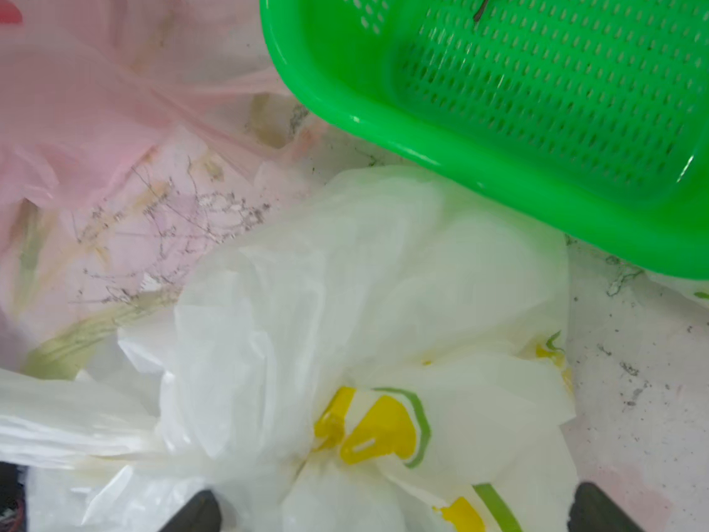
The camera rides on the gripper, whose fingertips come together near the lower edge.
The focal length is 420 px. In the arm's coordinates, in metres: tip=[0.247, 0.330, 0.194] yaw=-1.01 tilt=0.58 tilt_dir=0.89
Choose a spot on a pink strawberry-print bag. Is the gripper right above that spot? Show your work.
Pink strawberry-print bag: at (54, 93)
Where the gripper would land: (450, 379)
Gap right in the picture ≈ -0.229 m
Gap up in the picture ≈ 0.160 m
Picture right, in the arm's axes = (cos(yaw), sin(yaw)) = (cos(-1.01), sin(-1.01)) = (0.532, -0.847)
Picture up, in the arm's axes = (-sin(yaw), cos(yaw)) = (0.847, 0.532)
Move = gap right × picture right + gap up × picture up = -0.229 × (0.532, -0.847) + 0.160 × (0.847, 0.532) = (0.014, 0.279) m
Goal = tip + move = (0.247, 0.330) + (0.014, 0.279) = (0.261, 0.609) m
Distance to move = √(0.014² + 0.279²) = 0.279 m
Lined up (within 0.02 m)? 0.279 ≥ 0.02, so no
